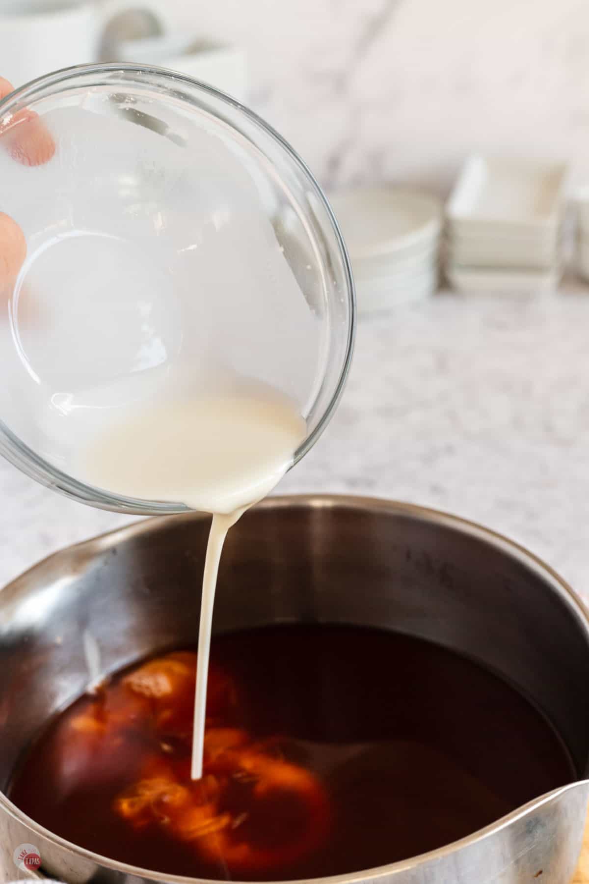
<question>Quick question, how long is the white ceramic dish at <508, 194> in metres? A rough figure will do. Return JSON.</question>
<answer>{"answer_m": 0.1}</answer>
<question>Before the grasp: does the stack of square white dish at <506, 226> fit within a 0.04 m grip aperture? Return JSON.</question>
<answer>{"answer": false}</answer>
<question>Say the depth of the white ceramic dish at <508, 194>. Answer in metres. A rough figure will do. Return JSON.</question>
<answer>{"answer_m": 1.3}</answer>
